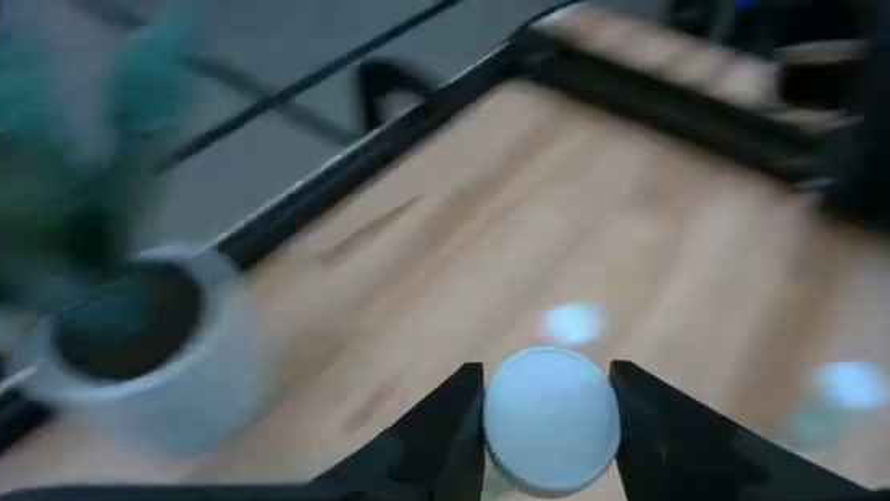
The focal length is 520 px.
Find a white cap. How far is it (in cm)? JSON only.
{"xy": [551, 401], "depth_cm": 9.5}
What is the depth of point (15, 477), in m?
0.284
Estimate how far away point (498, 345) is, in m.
0.349
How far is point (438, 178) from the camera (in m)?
0.456
